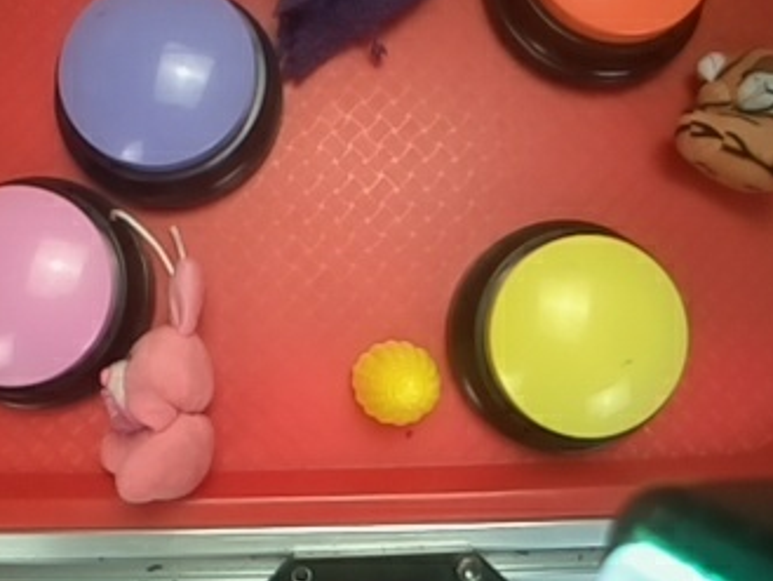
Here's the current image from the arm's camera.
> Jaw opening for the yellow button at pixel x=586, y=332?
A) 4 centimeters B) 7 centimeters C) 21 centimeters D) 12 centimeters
B) 7 centimeters
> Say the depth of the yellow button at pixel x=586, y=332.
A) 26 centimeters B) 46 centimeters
A) 26 centimeters
